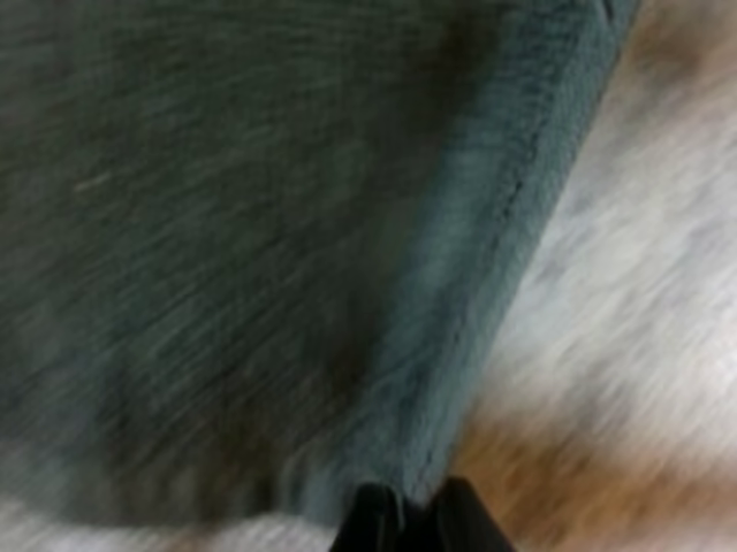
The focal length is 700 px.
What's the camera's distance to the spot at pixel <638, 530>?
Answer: 14.4 cm from the camera.
